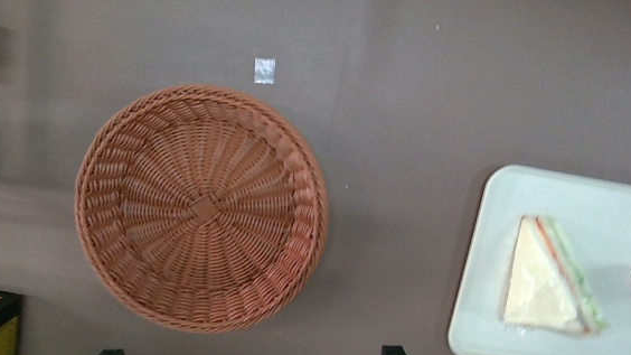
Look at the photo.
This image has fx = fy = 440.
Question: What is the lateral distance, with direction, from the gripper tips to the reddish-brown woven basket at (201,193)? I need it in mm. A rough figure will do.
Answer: left: 87

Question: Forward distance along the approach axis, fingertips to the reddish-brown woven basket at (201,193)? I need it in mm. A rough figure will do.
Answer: 383

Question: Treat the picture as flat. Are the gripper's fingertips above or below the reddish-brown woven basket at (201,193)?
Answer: below

